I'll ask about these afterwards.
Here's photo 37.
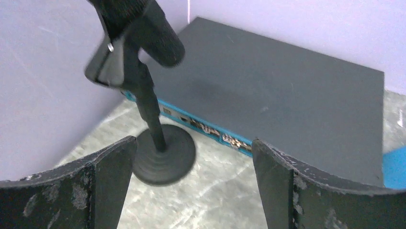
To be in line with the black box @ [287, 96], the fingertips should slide 15.9 centimeters right.
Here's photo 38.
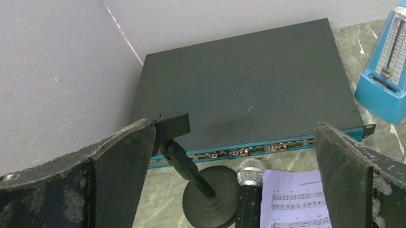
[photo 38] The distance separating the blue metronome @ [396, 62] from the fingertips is 38.1 centimeters.
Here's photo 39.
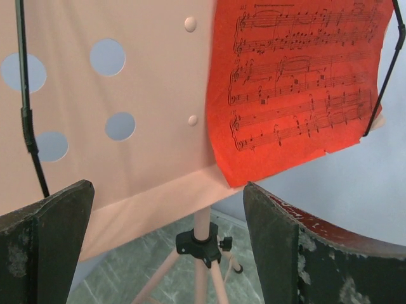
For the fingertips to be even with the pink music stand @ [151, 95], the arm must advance 5.6 centimeters.
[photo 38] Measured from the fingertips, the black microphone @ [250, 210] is 32.6 centimeters away.
